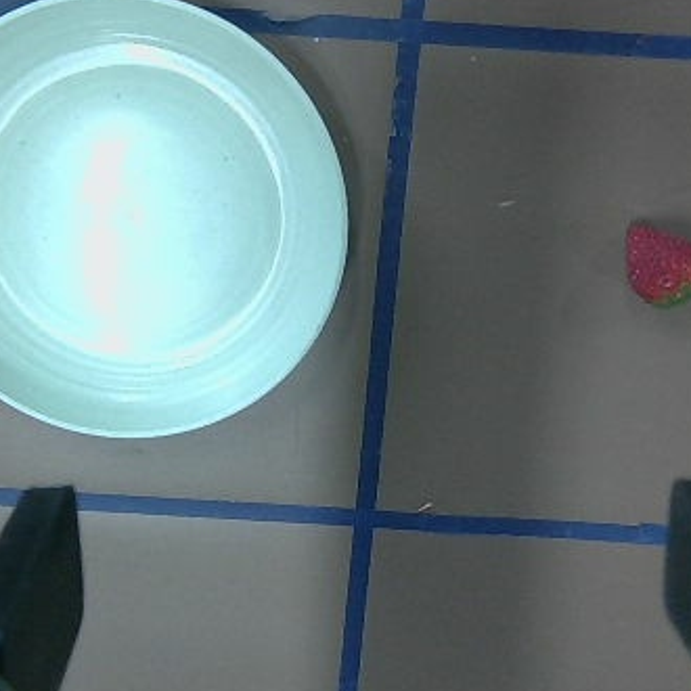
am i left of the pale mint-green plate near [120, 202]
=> nope
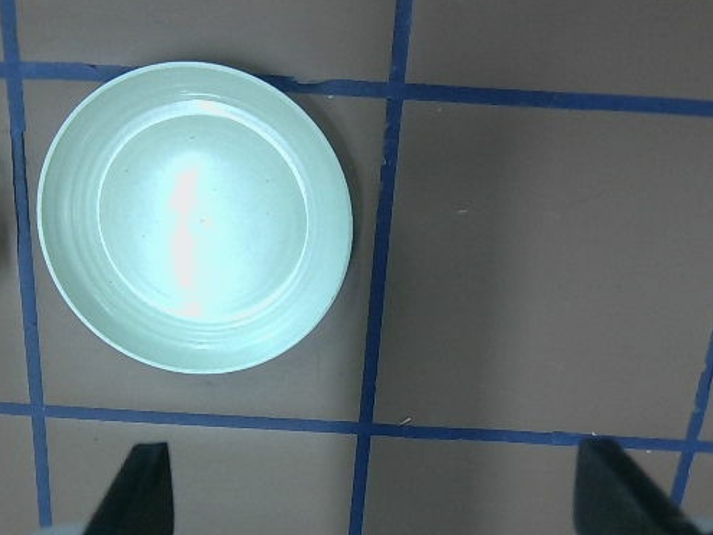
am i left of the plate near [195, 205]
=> nope
